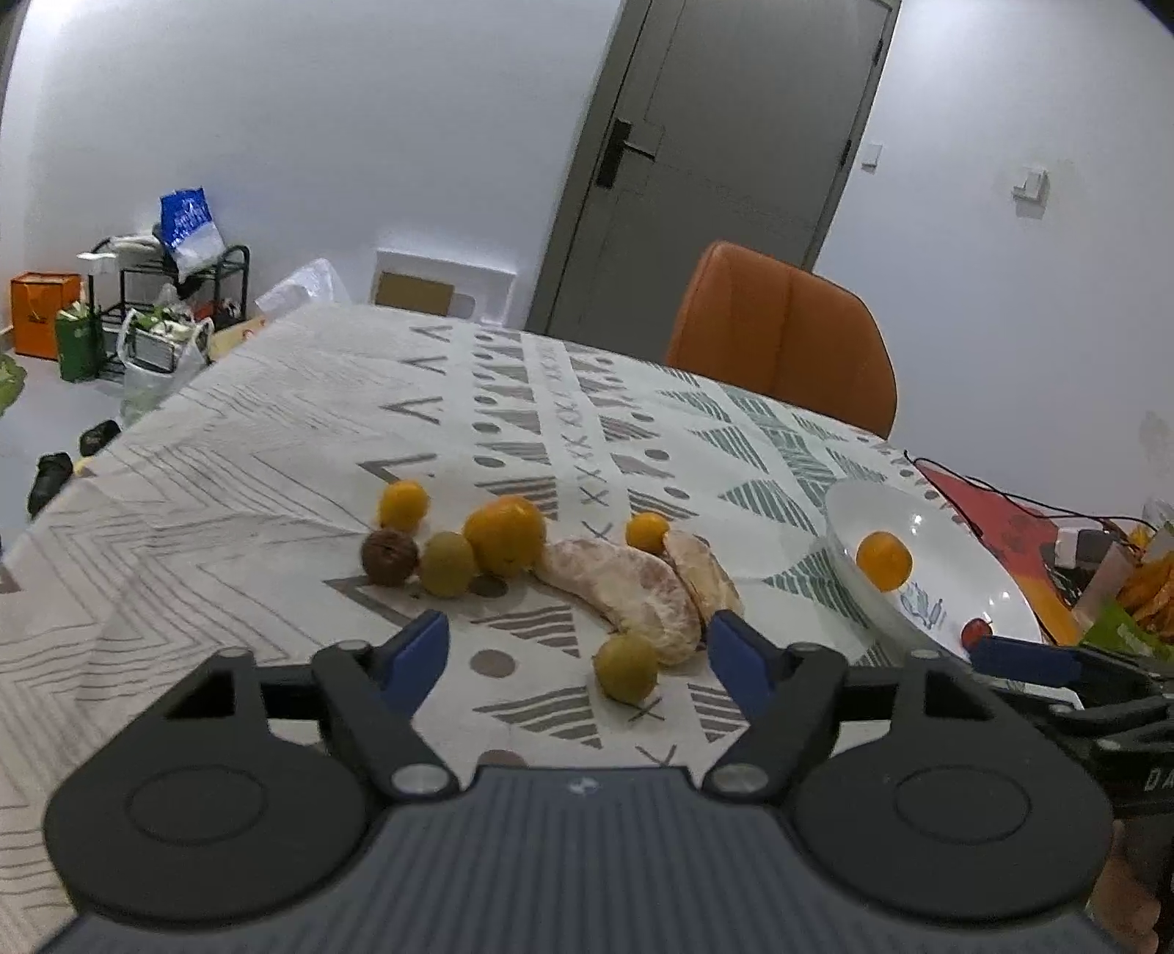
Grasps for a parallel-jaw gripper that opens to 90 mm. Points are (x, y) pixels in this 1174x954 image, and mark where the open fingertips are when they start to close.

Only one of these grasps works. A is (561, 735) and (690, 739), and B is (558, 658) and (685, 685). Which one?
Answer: B

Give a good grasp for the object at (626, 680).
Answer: [[562, 660], [680, 677]]

